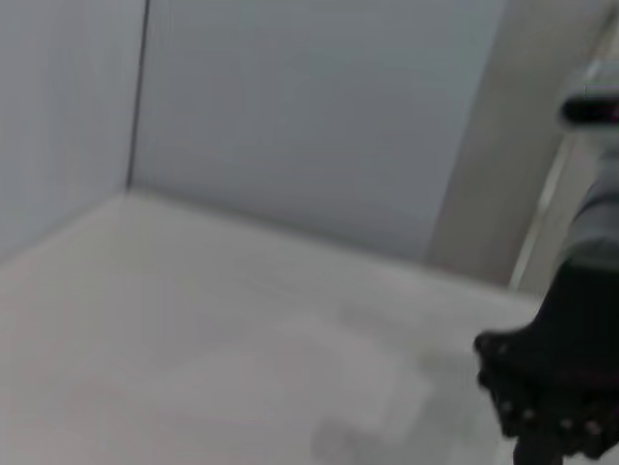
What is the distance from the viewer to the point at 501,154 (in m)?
1.637

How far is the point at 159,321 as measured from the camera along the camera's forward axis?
524 mm

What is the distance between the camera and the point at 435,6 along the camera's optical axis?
0.694 meters

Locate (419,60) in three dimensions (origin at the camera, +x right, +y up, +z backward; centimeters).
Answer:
(11.9, 18.7, -71.3)

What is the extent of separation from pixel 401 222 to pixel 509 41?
0.959 metres

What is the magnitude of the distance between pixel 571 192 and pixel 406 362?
124.5 centimetres

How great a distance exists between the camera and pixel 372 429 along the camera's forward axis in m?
0.463

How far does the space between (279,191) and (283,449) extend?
1.271 ft

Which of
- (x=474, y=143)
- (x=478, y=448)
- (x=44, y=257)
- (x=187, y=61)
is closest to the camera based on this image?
(x=478, y=448)

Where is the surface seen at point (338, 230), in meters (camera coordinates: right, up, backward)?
(0.034, 0.003, -0.775)

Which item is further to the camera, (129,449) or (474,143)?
(474,143)

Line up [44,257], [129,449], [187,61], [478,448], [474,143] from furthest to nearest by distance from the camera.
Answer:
[474,143] > [187,61] > [44,257] > [478,448] > [129,449]

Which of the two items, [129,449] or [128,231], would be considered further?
[128,231]

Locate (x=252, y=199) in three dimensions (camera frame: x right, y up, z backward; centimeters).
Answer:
(-6.7, 3.9, -76.4)

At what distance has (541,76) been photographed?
5.160 ft

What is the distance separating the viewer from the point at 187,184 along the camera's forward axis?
29.88 inches

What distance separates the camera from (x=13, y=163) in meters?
0.528

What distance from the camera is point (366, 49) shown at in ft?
2.324

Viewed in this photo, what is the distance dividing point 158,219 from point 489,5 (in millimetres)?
415

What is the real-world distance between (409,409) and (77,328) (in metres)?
0.258

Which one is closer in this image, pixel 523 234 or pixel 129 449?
pixel 129 449

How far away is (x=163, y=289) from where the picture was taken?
1.868ft

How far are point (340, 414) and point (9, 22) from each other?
0.373 metres
